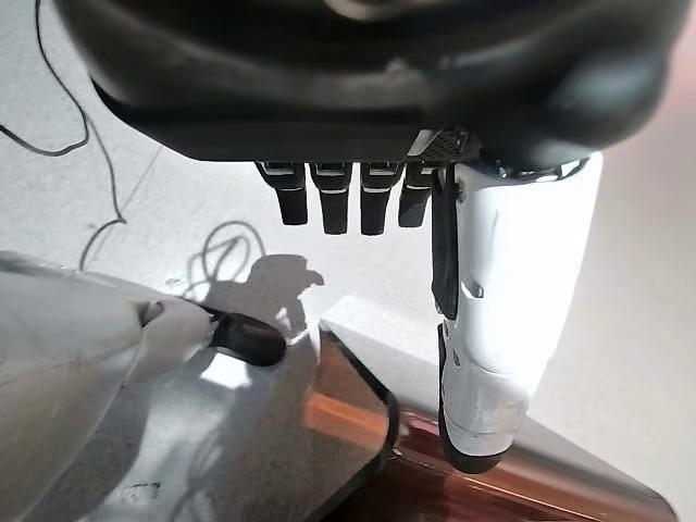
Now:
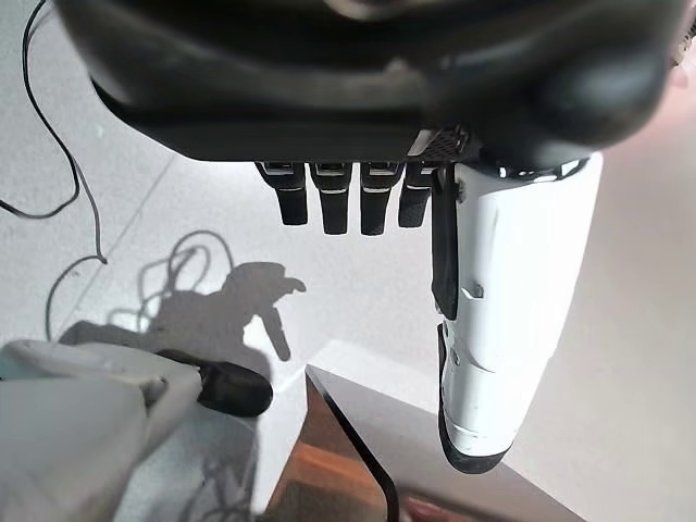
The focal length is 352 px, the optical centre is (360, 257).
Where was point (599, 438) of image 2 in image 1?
[625, 400]
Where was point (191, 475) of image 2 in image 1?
[210, 420]
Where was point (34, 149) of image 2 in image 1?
[48, 106]
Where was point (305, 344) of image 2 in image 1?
[318, 298]
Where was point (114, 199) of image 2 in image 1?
[127, 154]
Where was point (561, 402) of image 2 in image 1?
[585, 363]
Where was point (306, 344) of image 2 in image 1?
[319, 298]
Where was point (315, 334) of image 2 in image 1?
[328, 289]
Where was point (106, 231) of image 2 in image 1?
[120, 185]
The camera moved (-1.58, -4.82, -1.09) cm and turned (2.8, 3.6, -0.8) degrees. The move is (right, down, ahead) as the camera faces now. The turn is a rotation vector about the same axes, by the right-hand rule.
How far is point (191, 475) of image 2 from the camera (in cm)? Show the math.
In image 1: (210, 420)
Lens distortion: small
With the camera's turn undone = (210, 420) rotated by (-2.8, -3.6, 0.8) degrees = (176, 444)
Disparity in y = 444 − 475 = -31 px
Pixels from centre = 444 − 257 = 187 px
Depth = (focal length × move down − pixels from centre × move ahead) / disparity = (352 × (-4.82) − 187 × (-1.09)) / (-31) = (-1696.64 − (-203.83)) / (-31) = -1492.81 / (-31) = 48.2 cm
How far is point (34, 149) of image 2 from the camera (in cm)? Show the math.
In image 1: (48, 106)
Lens distortion: small
With the camera's turn undone = (48, 106) rotated by (-2.8, -3.6, 0.8) degrees = (15, 113)
Disparity in y = 113 − 149 = -36 px
Pixels from centre = 113 − 257 = -144 px
Depth = (focal length × move down − pixels from centre × move ahead) / disparity = (352 × (-4.82) − (-144) × (-1.09)) / (-36) = (-1696.64 − 156.96) / (-36) = -1853.6 / (-36) = 51.5 cm
